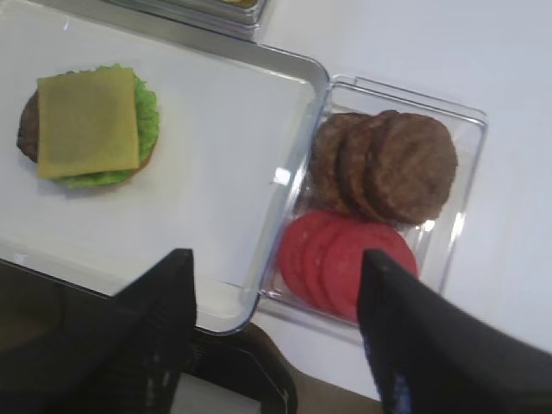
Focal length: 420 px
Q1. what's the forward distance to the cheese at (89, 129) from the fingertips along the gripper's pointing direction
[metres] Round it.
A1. 0.25

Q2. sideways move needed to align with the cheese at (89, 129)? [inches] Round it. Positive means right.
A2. -6

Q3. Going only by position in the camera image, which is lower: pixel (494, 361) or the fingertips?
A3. pixel (494, 361)

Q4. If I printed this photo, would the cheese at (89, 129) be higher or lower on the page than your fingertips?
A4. higher

